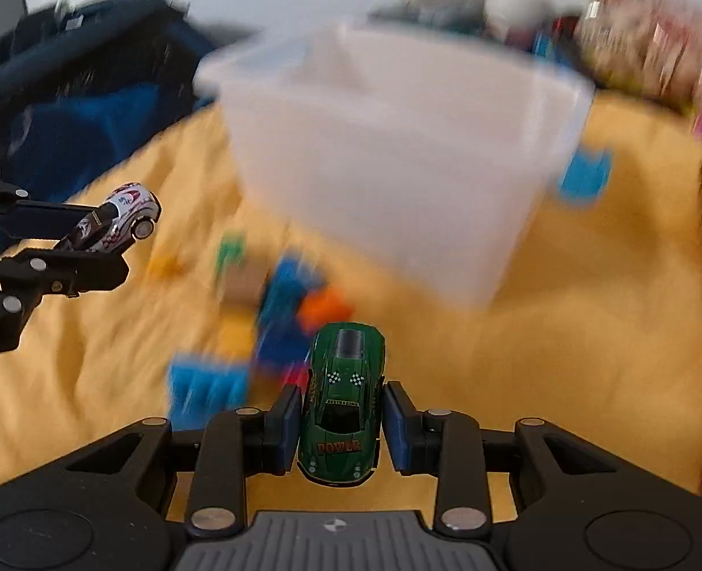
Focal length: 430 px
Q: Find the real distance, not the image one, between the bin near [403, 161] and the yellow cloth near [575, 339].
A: Just about 17.9 centimetres.
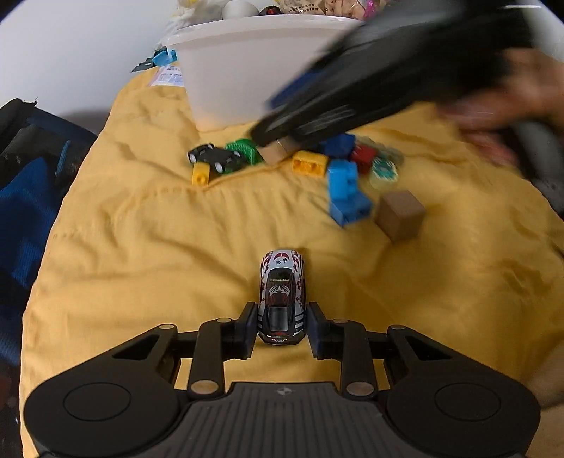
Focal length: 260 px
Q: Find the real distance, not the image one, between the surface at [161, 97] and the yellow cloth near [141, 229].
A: Just about 30.5 centimetres.
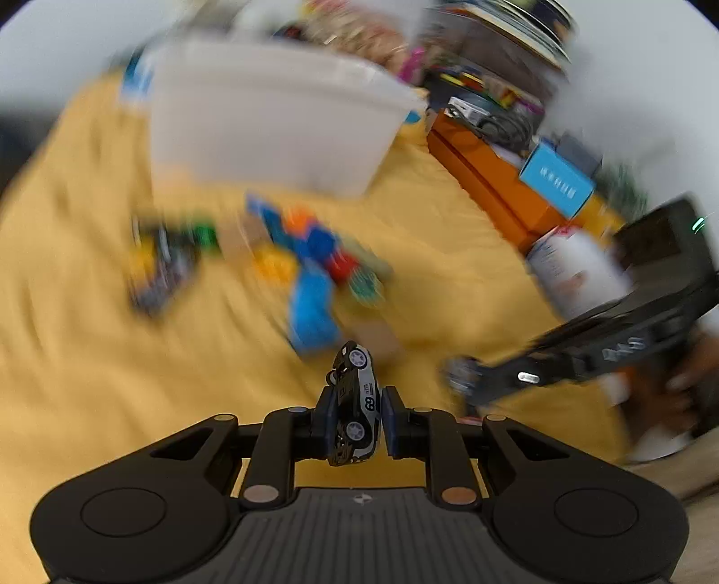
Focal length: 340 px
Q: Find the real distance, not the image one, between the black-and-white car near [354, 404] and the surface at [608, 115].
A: Just about 76.5 centimetres.
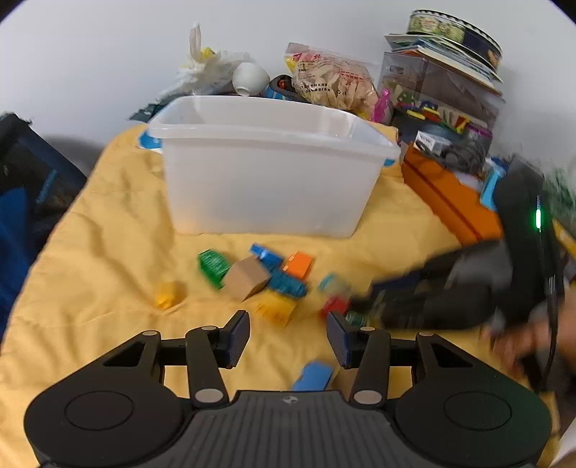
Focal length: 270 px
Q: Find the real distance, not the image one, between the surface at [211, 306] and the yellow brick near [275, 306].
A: Just about 6.1 centimetres.
